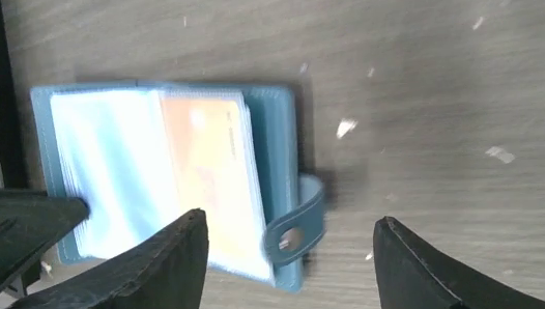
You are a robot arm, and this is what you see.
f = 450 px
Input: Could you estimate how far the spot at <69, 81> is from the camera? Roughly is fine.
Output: The camera is 28cm from the spot at <69, 81>.
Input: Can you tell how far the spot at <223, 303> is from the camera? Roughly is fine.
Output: That's 27cm.
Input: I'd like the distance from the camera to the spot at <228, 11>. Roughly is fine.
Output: That's 22cm.
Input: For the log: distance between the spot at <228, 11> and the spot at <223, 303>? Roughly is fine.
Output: Straight line: 17cm.
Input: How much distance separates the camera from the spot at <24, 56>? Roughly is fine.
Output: About 30cm.
